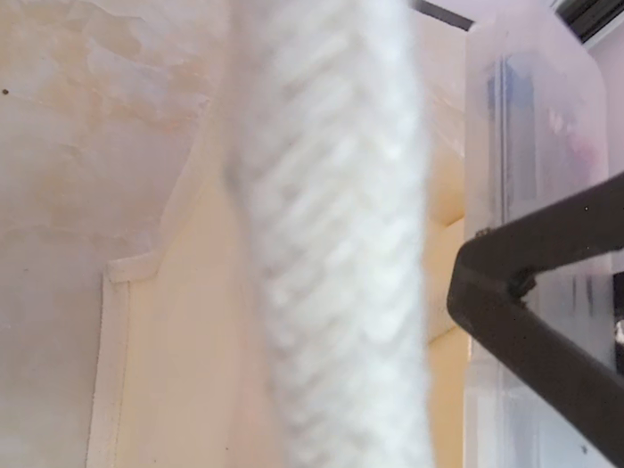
Okay, pixel <1, 396> versus the case at <535, 456>: which one's closer to the camera?
Options: pixel <1, 396> | the case at <535, 456>
=> the case at <535, 456>
Estimate the real-world distance between pixel <148, 133> and pixel <515, 402>.
Options: 26 cm | 14 cm
=> 26 cm
farther from camera: pixel <482, 243> or pixel <127, 146>?
Options: pixel <482, 243> | pixel <127, 146>
=> pixel <127, 146>
